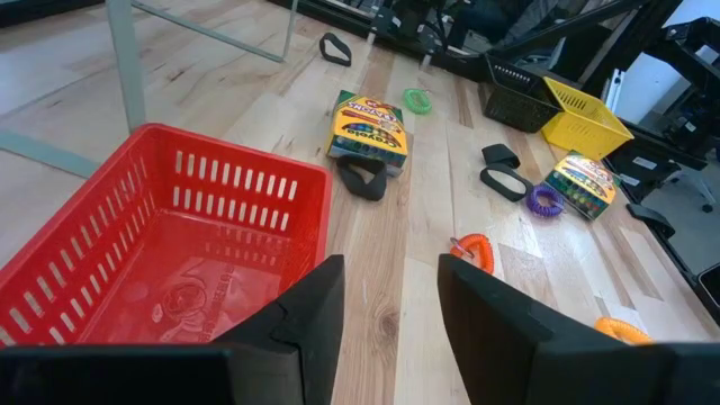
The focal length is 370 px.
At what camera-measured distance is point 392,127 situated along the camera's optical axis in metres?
0.368

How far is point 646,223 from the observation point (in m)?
0.463

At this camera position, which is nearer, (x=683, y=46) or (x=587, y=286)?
(x=587, y=286)

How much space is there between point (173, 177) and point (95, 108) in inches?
5.32

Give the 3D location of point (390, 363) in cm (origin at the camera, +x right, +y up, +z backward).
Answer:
(1.7, -9.2, -21.1)

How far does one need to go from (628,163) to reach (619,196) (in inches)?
11.41

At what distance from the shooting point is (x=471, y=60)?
0.659 metres

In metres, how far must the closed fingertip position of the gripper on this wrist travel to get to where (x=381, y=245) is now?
0.172

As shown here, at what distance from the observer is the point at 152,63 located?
0.371 metres

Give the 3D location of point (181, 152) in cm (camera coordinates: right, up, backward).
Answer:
(-10.8, 3.2, -21.6)

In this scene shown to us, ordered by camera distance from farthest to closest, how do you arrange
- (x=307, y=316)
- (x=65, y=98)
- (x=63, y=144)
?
(x=65, y=98) → (x=63, y=144) → (x=307, y=316)

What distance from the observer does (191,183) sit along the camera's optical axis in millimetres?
229

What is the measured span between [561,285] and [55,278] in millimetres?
347

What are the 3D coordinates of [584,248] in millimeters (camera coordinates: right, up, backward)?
(228, -43, -372)

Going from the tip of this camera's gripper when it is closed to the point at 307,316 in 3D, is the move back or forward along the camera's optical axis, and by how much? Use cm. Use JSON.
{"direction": "back", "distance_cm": 4.2}

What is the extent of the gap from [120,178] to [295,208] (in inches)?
3.87

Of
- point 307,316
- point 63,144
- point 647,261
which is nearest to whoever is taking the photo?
point 307,316

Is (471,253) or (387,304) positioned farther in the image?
(471,253)

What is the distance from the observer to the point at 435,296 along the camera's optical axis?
261mm

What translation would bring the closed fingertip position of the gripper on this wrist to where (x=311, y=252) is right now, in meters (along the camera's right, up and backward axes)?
(-0.037, -0.005, -0.079)

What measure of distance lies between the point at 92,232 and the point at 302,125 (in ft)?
0.766

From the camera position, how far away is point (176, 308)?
195mm

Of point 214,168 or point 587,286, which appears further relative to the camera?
point 587,286

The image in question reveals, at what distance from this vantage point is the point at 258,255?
0.775ft

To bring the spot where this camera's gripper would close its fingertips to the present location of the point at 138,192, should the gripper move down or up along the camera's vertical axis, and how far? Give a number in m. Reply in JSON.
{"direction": "up", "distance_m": 0.027}

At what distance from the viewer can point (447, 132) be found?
0.473 metres

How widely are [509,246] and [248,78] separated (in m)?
0.331
